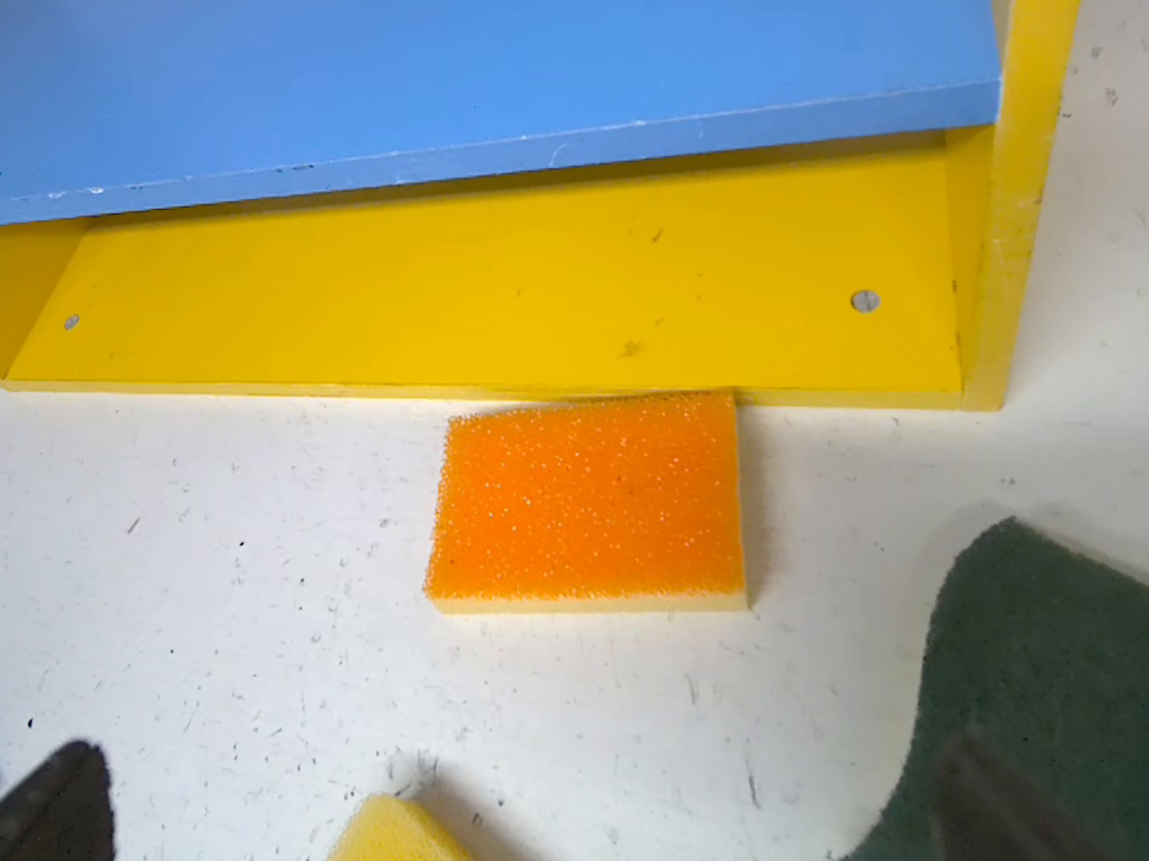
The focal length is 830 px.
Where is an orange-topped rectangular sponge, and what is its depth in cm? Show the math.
Pixel: (588, 499)
Edge pixels: (438, 505), (738, 500)
Size in the image = sqrt((738 - 438)^2 + (505 - 500)^2) = 300 px
Actual size ≈ 11.2 cm
Distance = focal length * actual size / size in the image = 830 * 11.2 / 300 = 31.0 cm
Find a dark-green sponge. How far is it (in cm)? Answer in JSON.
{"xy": [1096, 678], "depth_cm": 21.8}
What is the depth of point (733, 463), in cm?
29.0
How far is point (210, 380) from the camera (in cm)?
41.6
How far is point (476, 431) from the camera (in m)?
0.332
